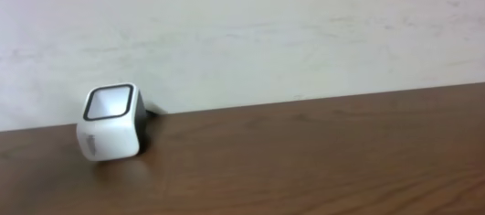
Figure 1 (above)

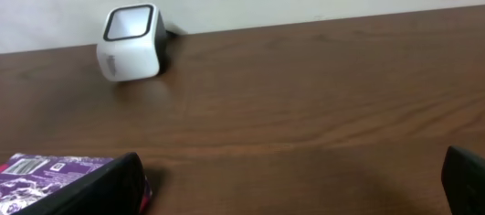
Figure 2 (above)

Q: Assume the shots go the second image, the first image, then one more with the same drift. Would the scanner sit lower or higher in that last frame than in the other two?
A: lower
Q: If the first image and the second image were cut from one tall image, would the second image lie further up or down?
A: down
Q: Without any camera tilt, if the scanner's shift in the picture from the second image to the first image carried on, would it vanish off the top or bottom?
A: bottom
